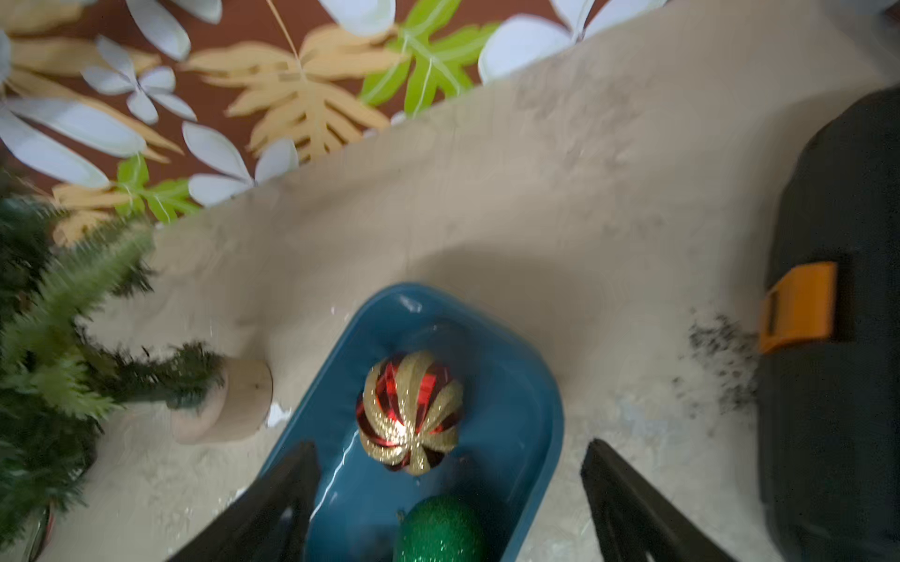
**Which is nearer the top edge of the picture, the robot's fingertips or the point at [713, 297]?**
the point at [713, 297]

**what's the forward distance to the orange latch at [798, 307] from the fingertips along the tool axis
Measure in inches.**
3.0 inches

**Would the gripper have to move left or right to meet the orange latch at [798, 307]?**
right

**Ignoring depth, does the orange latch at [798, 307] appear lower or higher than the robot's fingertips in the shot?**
higher

